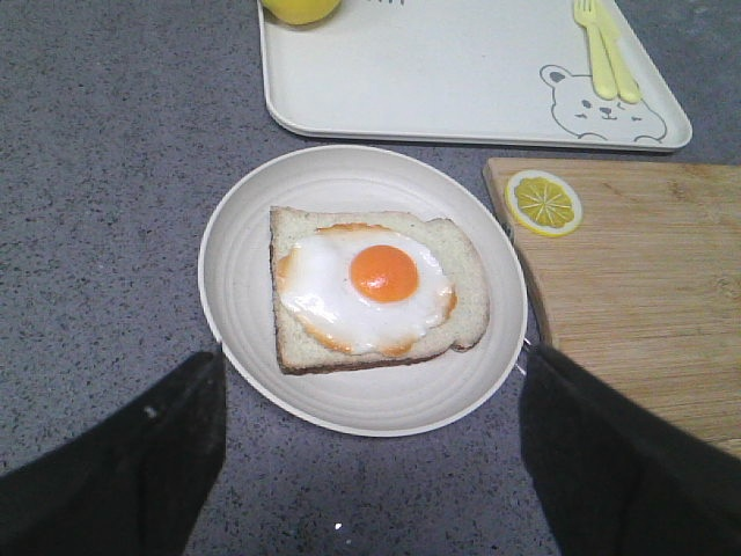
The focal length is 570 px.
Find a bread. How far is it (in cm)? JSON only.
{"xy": [302, 356], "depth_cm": 30.8}
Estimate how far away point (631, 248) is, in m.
0.410
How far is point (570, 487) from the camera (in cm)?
9.1
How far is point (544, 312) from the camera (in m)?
0.366
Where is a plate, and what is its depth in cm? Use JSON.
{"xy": [336, 178], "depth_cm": 39.3}
